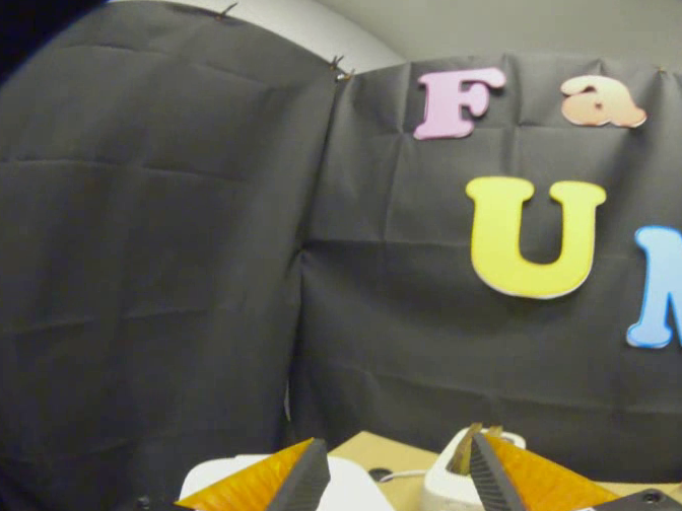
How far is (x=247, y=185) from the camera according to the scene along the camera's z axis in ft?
2.56

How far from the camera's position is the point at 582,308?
0.51 m

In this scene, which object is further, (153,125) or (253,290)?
(253,290)

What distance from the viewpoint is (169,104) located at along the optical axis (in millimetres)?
611

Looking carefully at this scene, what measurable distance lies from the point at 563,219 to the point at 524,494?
0.68 m

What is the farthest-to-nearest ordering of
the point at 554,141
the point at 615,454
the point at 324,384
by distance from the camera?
the point at 324,384
the point at 554,141
the point at 615,454

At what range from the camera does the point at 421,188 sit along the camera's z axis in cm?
77.1

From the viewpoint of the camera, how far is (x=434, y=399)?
640 mm

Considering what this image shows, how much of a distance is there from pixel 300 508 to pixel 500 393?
0.63 m

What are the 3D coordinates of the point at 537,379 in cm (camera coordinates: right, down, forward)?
(39.7, 27.9, 52.4)

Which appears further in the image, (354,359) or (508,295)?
(354,359)

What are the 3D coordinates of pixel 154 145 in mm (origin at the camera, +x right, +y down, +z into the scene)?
(-420, -292, 599)

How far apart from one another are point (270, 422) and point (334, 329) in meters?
0.35

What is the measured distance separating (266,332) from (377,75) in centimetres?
97.8

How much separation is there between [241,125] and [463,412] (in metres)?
0.96

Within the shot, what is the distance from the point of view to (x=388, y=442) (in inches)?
27.49

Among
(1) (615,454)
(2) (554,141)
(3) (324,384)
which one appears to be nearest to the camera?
(1) (615,454)

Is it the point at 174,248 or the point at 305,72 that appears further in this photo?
the point at 305,72

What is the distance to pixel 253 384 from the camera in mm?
750

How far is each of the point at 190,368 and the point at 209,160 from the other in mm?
541

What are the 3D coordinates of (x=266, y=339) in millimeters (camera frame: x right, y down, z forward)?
(-198, 237, 794)

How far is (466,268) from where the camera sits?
2.184 ft

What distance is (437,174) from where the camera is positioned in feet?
2.47
